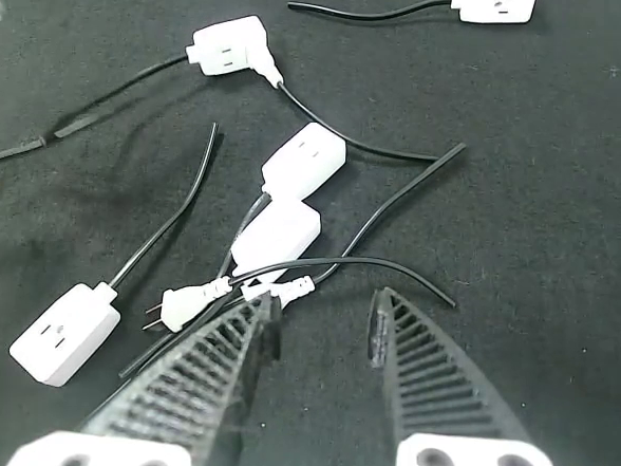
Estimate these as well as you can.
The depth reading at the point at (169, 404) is 9.2cm.
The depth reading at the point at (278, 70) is 34.5cm.
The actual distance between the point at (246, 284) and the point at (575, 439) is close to 17.4cm.
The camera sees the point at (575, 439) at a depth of 21.9cm.
